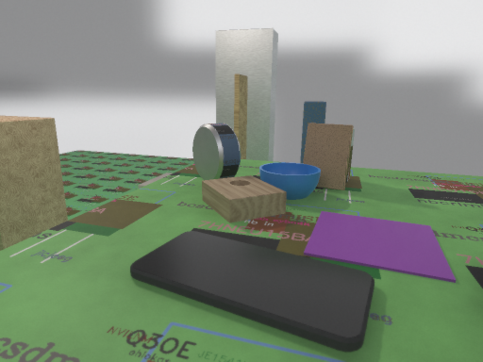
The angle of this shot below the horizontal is 15°.
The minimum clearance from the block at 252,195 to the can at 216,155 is 32 millimetres.
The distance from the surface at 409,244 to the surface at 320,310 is 140 millimetres.
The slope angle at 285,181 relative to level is 83°.
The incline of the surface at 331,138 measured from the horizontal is 77°.
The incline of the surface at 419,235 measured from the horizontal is 0°.
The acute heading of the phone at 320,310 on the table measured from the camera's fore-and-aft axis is 63°.
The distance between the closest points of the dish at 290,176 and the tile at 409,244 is 42 millimetres.
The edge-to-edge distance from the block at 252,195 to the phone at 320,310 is 46 millimetres.
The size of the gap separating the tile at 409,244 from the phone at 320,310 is 17 millimetres.
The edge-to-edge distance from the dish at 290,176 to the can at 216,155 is 32 millimetres.
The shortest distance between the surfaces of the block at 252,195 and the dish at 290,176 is 7 millimetres.
